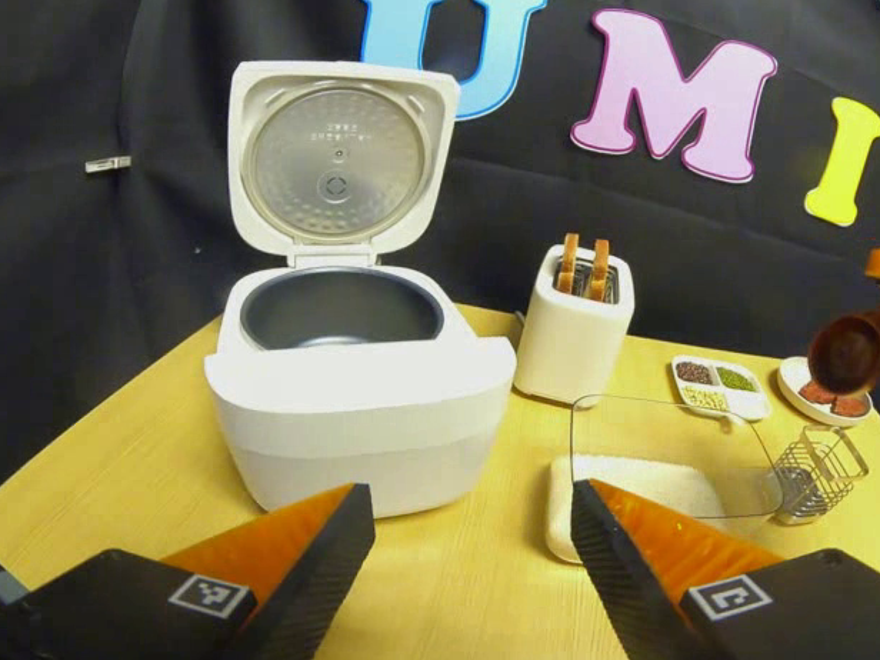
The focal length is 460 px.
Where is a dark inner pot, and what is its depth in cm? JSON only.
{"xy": [340, 309], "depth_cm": 53.2}
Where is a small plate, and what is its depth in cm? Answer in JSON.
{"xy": [790, 385], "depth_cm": 61.4}
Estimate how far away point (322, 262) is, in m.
0.514
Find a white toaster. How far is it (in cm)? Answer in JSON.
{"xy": [573, 327], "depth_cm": 51.6}
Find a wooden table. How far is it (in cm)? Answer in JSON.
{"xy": [466, 630], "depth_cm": 26.3}
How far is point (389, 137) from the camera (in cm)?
46.7
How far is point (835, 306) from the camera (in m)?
0.746
